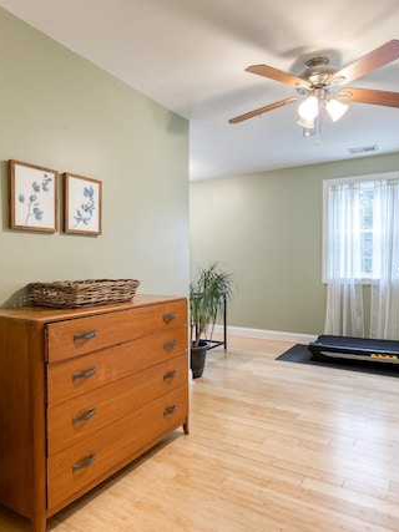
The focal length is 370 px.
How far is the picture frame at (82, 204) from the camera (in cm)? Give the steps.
Edges: (82, 175), (82, 235)
Physical size ~ 37.2 cm
Size in pixels = 235 - 175 = 60 px
Depth = focal length * physical size / size in pixels = 370 * 37.2 / 60 = 229.4 cm
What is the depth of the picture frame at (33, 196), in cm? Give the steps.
Edges: (32, 164), (32, 231)
Physical size ~ 36.4 cm
Size in pixels = 231 - 164 = 67 px
Depth = focal length * physical size / size in pixels = 370 * 36.4 / 67 = 201.0 cm
